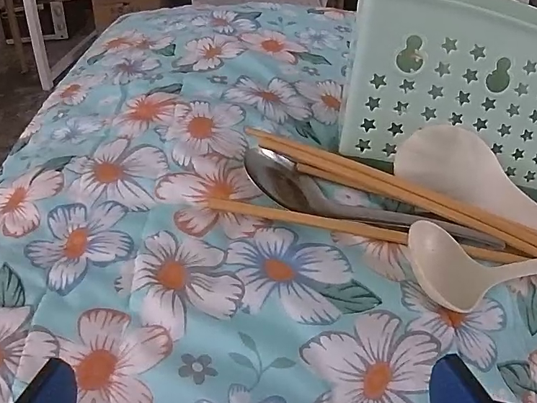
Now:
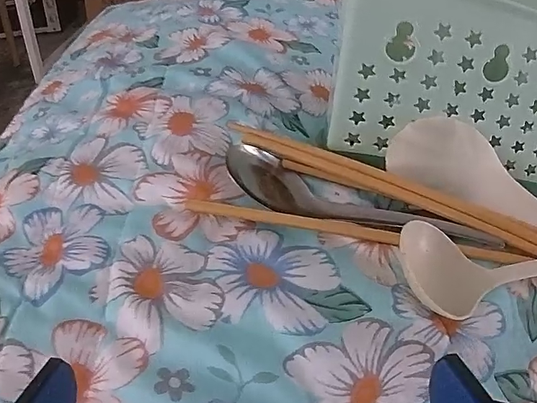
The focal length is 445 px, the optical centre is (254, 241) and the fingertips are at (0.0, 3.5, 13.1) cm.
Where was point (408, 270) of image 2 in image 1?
[416, 267]
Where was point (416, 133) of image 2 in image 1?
[422, 140]
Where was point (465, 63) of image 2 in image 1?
[469, 75]
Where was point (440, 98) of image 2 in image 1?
[445, 107]
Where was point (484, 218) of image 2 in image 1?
[486, 221]
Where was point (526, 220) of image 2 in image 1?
[526, 224]
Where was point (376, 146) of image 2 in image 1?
[385, 152]
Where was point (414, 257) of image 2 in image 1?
[421, 255]
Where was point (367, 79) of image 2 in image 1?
[378, 89]
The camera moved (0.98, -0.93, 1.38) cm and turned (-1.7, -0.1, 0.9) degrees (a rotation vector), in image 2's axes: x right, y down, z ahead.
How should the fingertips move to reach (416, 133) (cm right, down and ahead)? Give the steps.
Same point in image 1: (422, 140)
Lens distortion: large, but it has little effect on this depth
Corrected for the turn = (422, 140) rotated by (1.7, 0.1, -0.9) degrees = (422, 123)
Parallax in y = 123 - 133 = -10 px
Pixels from centre = 123 - 241 = -118 px
Depth = (focal length * move down - pixels from centre * move ahead) / parallax = (445 * (-0.93) - (-118) * 1.38) / (-10) = (-413.85 - (-162.84)) / (-10) = -251.01 / (-10) = 25.1 cm
Right of the camera: about 9.8 cm
Down from the camera: about -6.5 cm
Offset = (right, down, depth) - fingertips = (9.8, -6.5, 25.1) - (0.0, 3.5, 13.1) = (9.8, -10.0, 12.0) cm
Would the fingertips close on that exact spot? no
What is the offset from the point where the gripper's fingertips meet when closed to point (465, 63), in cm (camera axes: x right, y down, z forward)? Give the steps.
Same point in image 1: (469, 75)
Lens distortion: too large to triangulate
Depth: about 21.5 cm
Right of the camera: about 11.8 cm
Down from the camera: about -10.0 cm
Offset = (right, down, depth) - fingertips = (11.8, -10.0, 21.5) - (0.0, 3.5, 13.1) = (11.8, -13.5, 8.4) cm
Would the fingertips close on that exact spot? no
